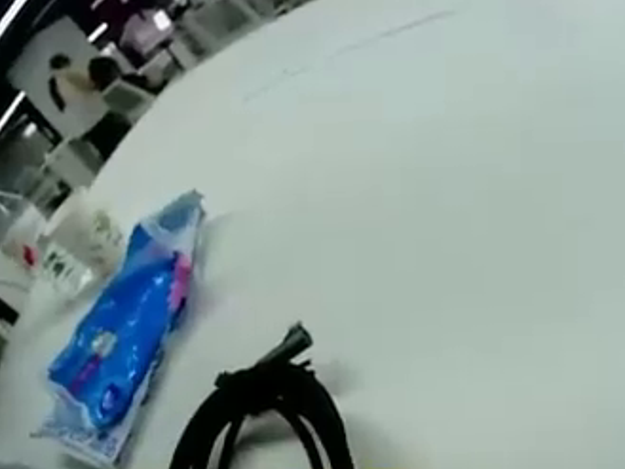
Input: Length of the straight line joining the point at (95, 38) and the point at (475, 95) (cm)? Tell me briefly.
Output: The real-world distance between the point at (95, 38) and the point at (475, 95) is approximately 433.0 centimetres.
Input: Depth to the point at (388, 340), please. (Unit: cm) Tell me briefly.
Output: Relative to the camera, the point at (388, 340) sits at a depth of 16.5 centimetres.
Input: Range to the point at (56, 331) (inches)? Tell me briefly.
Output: Relative to the camera, the point at (56, 331) sits at a depth of 15.1 inches.
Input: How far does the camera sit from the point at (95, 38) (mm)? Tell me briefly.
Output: Along the camera's viewing axis, the point at (95, 38) is 3342 millimetres out.
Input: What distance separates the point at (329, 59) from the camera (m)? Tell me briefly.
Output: Measured from the camera, the point at (329, 59) is 0.475 metres away.
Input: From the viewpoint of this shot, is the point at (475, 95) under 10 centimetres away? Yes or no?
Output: No
